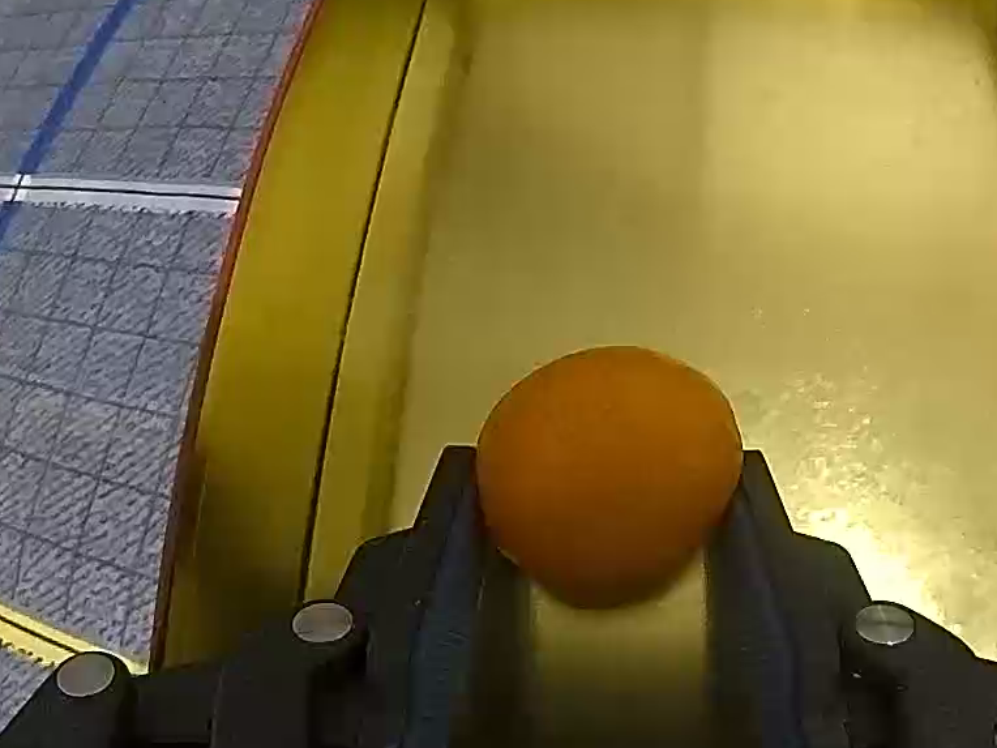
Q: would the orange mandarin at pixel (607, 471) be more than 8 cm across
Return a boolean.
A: False
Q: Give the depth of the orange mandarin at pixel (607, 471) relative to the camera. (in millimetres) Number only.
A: 97
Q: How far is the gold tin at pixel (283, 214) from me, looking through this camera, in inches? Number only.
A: 4.7
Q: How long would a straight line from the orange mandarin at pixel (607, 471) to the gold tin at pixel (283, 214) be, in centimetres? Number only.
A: 6.5
